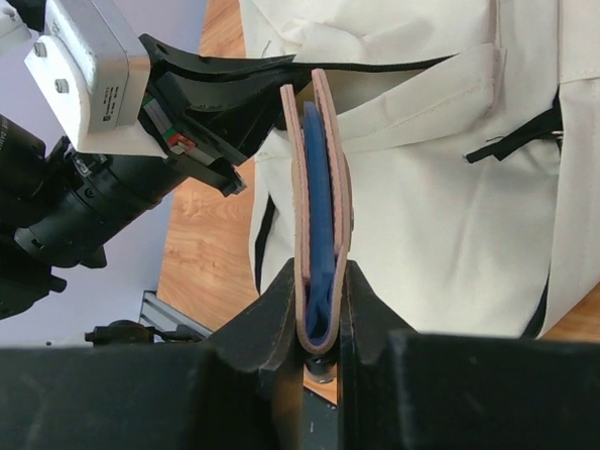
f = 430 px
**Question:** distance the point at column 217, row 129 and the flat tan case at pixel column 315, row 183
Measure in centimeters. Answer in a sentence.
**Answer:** The point at column 217, row 129 and the flat tan case at pixel column 315, row 183 are 17 centimeters apart.

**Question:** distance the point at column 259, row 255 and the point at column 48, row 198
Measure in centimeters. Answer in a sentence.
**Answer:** The point at column 259, row 255 and the point at column 48, row 198 are 21 centimeters apart.

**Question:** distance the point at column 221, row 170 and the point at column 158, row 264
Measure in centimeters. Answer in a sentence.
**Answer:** The point at column 221, row 170 and the point at column 158, row 264 are 61 centimeters apart.

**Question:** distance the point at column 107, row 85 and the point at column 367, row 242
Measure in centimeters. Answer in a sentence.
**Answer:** The point at column 107, row 85 and the point at column 367, row 242 are 18 centimeters apart.

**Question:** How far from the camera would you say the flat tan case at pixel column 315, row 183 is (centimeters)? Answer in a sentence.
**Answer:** The flat tan case at pixel column 315, row 183 is at a depth of 11 centimeters.

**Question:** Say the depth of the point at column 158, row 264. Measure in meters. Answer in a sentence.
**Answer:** The point at column 158, row 264 appears at a camera distance of 0.85 meters.

